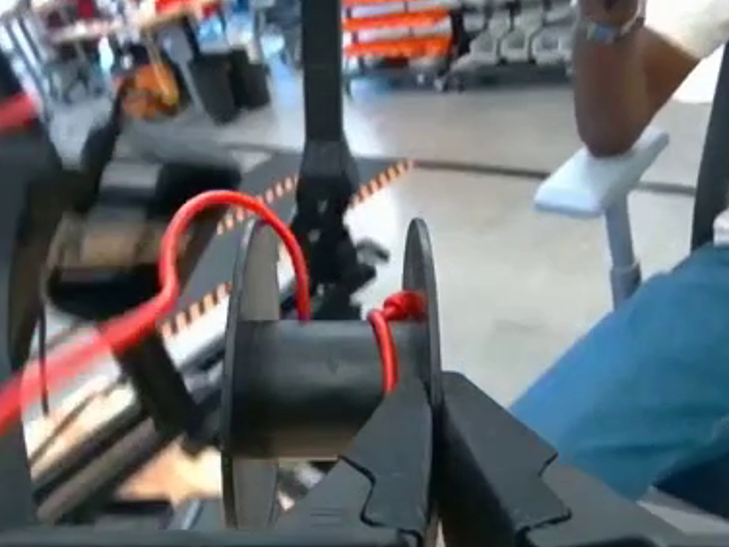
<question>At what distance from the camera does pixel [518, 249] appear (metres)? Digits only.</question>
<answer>2.12</answer>
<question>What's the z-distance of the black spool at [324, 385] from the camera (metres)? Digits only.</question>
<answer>0.11</answer>
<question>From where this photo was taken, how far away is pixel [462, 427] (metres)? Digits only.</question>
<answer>0.08</answer>
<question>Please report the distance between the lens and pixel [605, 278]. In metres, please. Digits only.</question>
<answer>1.86</answer>
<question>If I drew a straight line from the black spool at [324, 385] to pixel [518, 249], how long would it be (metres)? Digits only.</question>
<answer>2.08</answer>
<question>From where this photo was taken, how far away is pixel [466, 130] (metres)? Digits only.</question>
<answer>3.17</answer>
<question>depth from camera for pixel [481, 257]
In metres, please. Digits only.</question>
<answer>2.13</answer>
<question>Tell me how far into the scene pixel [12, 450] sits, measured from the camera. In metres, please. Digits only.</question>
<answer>0.09</answer>
